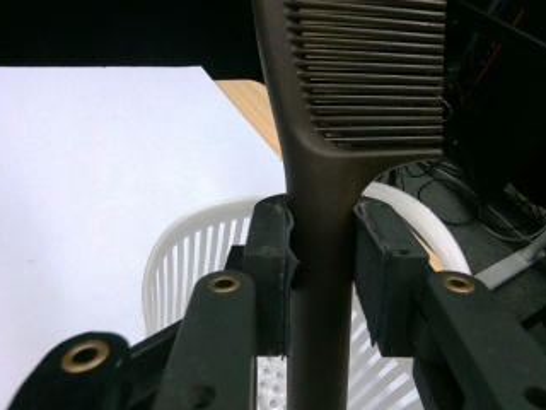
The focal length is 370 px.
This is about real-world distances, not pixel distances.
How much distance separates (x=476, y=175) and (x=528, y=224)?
12.51 inches

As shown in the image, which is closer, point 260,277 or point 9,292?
point 260,277

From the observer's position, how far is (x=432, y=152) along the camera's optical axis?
9.0cm

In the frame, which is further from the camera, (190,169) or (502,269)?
(502,269)

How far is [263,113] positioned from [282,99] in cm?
39.5

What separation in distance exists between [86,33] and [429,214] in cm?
75.8

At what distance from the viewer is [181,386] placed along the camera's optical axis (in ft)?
0.157

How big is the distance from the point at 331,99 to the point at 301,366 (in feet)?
0.226

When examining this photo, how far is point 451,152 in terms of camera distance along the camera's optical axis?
1.763 metres

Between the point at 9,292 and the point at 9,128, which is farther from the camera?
the point at 9,128

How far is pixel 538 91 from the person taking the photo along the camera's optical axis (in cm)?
125.6

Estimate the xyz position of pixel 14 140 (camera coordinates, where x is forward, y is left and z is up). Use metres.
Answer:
(0.312, 0.212, 0.053)

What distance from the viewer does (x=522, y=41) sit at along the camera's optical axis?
76.8 cm

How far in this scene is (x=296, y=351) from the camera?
99 millimetres

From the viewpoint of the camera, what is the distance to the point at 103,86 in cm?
40.0

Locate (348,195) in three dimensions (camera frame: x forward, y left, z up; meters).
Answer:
(0.089, -0.018, 0.002)

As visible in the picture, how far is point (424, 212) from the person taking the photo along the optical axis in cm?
13.3

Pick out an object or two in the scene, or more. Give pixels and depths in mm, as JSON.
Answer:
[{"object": "brown comb", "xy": [338, 139], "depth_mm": 88}]
